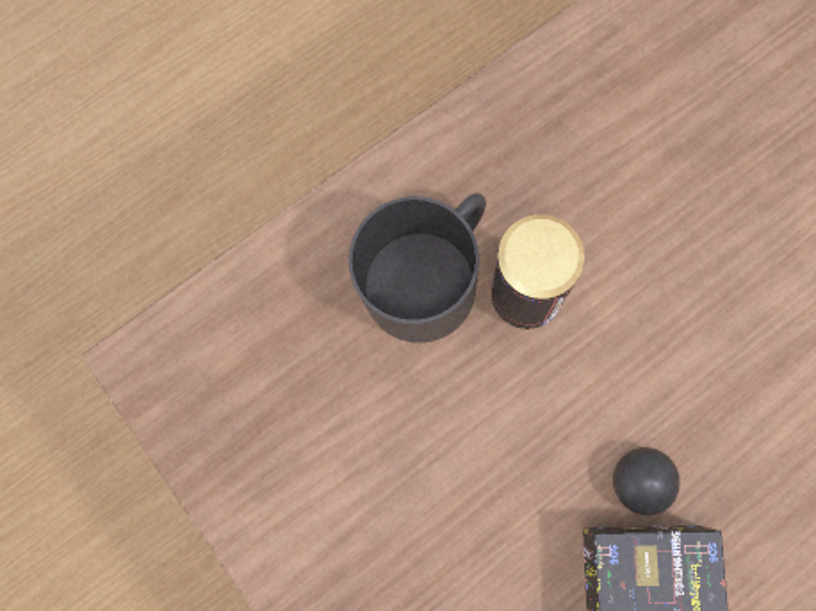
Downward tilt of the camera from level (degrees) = 79
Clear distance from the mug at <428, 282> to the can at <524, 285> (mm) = 11
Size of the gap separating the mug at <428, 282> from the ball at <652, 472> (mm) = 148
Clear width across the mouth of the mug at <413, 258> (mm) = 81
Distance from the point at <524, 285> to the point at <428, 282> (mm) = 146
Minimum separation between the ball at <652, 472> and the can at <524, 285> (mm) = 107
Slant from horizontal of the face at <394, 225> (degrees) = 90
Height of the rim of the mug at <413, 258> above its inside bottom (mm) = 89
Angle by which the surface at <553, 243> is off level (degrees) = 0
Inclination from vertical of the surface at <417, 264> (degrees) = 90
